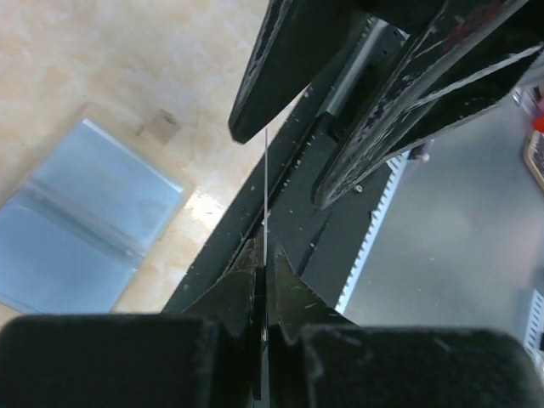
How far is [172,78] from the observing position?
1.034 feet

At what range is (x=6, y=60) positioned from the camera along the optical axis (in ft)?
0.823

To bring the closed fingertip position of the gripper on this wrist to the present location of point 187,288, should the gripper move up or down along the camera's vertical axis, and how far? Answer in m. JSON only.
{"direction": "down", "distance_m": 0.051}

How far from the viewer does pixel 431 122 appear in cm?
12.5

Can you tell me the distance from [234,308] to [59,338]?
5.2cm

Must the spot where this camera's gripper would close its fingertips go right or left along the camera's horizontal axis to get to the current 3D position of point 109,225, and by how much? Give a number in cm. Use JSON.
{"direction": "left", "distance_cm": 11.6}

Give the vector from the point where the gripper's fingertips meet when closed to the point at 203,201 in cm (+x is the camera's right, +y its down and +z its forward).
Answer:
(-5.6, -2.1, 16.8)

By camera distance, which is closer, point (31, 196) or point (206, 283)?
point (31, 196)

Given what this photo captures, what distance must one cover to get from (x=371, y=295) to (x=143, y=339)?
0.399m

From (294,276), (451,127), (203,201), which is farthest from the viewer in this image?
(203,201)

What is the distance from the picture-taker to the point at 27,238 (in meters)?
0.238

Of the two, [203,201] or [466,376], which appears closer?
[466,376]

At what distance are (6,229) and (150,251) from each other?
3.79 inches

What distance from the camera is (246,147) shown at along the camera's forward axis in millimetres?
347

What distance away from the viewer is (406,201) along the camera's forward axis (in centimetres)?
45.4

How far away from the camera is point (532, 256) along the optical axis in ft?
1.980

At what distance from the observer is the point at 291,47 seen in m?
0.113

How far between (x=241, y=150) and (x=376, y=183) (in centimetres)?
17.1

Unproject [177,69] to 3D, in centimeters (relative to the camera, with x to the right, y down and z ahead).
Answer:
(-8.3, -11.8, 31.9)

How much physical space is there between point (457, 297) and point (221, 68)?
1.339 ft

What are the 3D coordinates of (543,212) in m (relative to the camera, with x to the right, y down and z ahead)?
(0.473, 0.014, 0.645)

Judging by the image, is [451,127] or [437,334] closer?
[437,334]

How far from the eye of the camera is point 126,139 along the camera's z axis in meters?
0.285

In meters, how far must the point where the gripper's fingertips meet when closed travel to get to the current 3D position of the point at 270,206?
0.205

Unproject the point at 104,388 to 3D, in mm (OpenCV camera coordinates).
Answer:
(-13, 15, 29)

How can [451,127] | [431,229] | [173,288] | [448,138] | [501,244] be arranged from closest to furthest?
[451,127], [173,288], [431,229], [448,138], [501,244]

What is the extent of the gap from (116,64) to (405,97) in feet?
0.875
